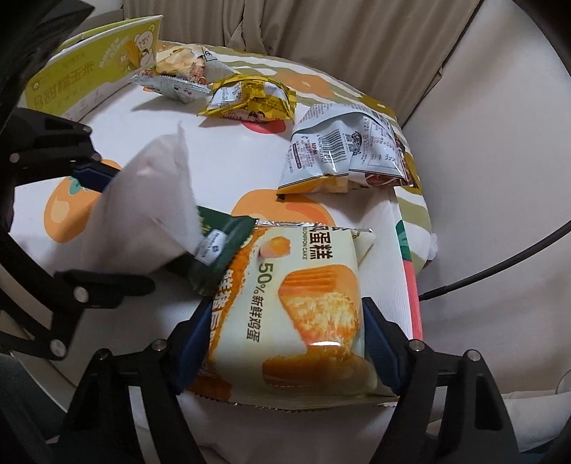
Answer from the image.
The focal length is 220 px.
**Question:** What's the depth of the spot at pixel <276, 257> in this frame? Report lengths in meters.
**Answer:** Around 0.096 meters.

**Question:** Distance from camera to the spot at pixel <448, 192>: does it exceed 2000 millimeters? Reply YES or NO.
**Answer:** NO

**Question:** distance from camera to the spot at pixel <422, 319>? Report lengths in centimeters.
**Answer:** About 59.8 centimeters from the camera.

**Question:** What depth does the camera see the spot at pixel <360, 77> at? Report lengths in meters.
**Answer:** The spot at pixel <360, 77> sits about 0.983 meters away.

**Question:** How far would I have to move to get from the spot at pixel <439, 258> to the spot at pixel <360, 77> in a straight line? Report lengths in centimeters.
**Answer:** It comes to 112.6 centimeters.

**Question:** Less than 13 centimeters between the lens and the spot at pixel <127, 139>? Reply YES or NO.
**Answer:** NO

